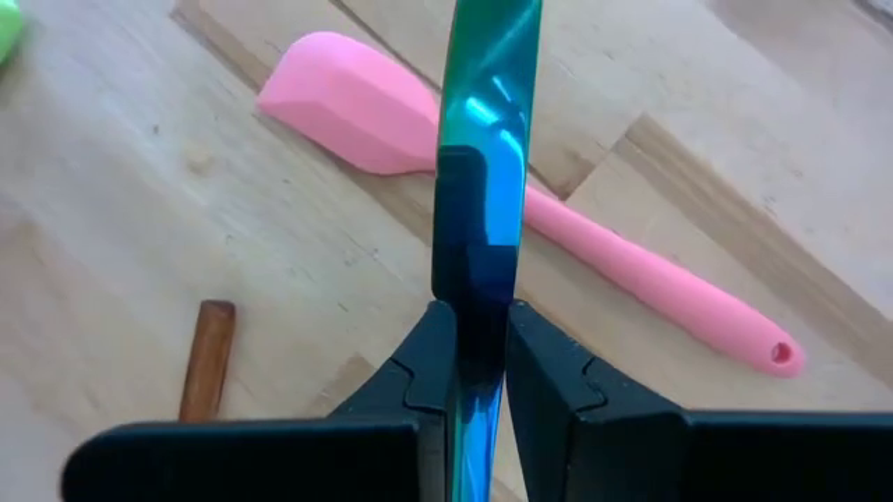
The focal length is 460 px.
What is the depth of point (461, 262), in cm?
9.9
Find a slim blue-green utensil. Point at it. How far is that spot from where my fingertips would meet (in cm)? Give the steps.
Where the fingertips would meet: pixel (488, 326), depth ~ 10.9 cm
Slim blue-green utensil: pixel (494, 39), depth ~ 9.6 cm
Ahead = object depth - fingertip depth = 9.6 - 10.9 = -1.3 cm
Right of the fingertips ~ 0.0 cm
Down from the fingertips ~ -6.2 cm
Distance = sqrt(ahead**2 + right**2 + down**2) = sqrt((-1.3)**2 + 0.0**2 + (-6.2)**2) = 6.3 cm
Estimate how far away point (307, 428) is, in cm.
3.5
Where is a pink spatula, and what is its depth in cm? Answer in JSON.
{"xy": [339, 91], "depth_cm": 16.0}
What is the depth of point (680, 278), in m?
0.155
